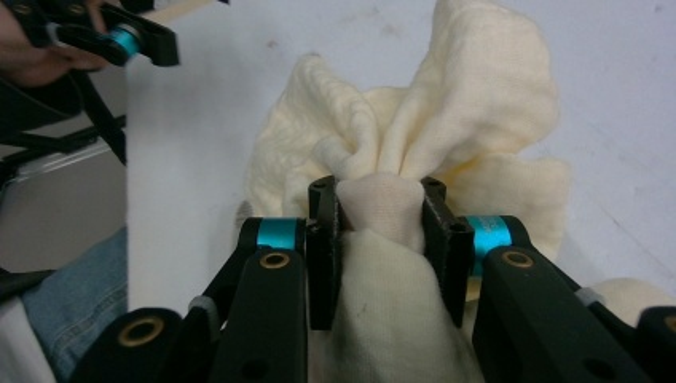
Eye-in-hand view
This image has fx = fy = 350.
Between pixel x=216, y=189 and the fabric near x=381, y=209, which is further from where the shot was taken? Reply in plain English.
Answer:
pixel x=216, y=189
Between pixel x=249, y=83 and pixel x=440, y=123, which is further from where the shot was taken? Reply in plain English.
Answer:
pixel x=249, y=83
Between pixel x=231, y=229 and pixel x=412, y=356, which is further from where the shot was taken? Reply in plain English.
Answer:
pixel x=231, y=229
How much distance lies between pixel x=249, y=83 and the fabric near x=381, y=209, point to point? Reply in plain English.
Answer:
9.3 in
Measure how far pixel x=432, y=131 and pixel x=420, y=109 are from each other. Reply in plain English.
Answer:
About 0.4 in.
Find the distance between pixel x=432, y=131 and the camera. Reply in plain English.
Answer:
About 4.3 in from the camera.
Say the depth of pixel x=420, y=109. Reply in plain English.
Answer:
4.5 in, roughly.
